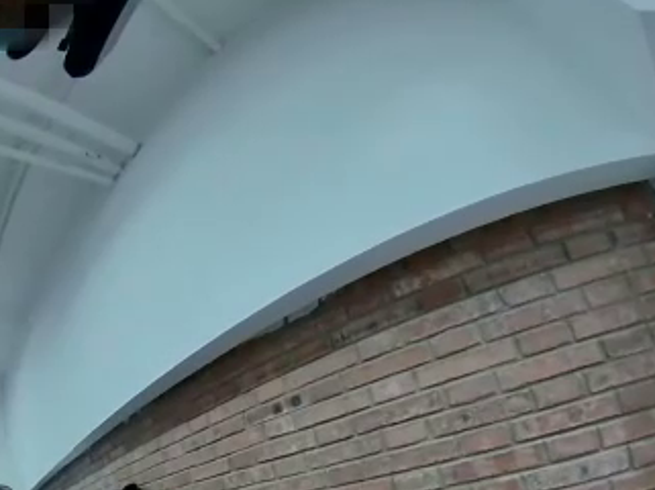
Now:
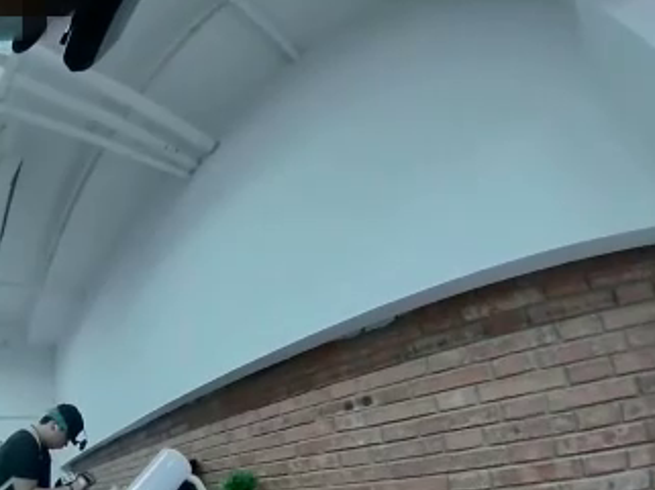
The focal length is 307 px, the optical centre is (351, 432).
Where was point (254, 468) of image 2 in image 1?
[190, 488]
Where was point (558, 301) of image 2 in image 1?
[499, 263]
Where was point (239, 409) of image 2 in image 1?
[171, 423]
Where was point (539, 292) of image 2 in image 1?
[477, 256]
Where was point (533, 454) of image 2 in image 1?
[487, 442]
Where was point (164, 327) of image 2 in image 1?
[92, 343]
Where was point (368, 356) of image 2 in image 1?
[293, 350]
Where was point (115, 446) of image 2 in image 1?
[64, 475]
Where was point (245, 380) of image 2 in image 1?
[174, 392]
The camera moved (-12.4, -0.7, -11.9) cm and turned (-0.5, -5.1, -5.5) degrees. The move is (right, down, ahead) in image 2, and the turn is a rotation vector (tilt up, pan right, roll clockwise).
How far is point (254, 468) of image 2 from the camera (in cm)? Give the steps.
Match in image 1: (190, 488)
Lens distortion: too large to triangulate
Depth by eye ~ 130.2 cm
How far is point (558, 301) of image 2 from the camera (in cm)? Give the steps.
Match in image 1: (499, 263)
Lens distortion: too large to triangulate
Depth by eye ~ 70.6 cm
